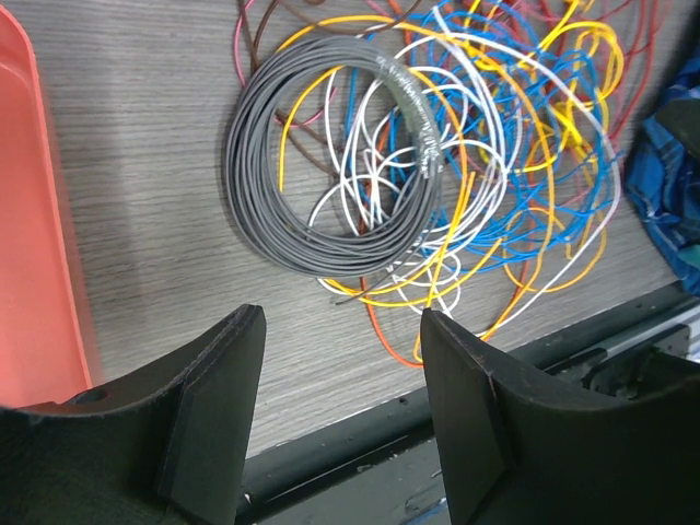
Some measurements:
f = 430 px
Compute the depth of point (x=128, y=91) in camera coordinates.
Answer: 178 millimeters
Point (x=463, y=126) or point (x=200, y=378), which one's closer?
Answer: Point (x=200, y=378)
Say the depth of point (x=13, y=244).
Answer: 165 millimeters
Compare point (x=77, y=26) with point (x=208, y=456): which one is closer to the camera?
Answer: Point (x=208, y=456)
